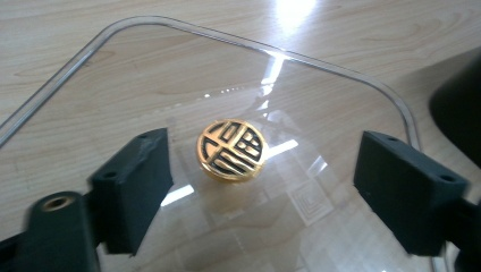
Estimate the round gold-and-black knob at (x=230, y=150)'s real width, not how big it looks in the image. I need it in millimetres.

The round gold-and-black knob at (x=230, y=150): about 32 millimetres.

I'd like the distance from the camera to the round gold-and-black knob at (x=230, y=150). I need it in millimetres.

The round gold-and-black knob at (x=230, y=150) sits about 113 millimetres away.

